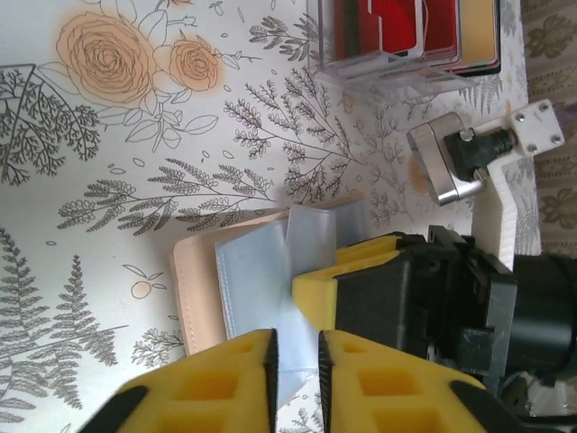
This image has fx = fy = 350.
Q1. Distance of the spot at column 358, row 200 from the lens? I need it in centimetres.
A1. approx. 25.7 centimetres

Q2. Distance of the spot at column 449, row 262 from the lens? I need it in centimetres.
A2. approx. 15.9 centimetres

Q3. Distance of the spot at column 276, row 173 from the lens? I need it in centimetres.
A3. approx. 21.3 centimetres

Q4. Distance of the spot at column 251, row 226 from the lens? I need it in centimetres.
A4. approx. 19.3 centimetres

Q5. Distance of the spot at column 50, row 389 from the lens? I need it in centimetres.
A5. approx. 13.5 centimetres

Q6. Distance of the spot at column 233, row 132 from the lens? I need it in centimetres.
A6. approx. 19.5 centimetres

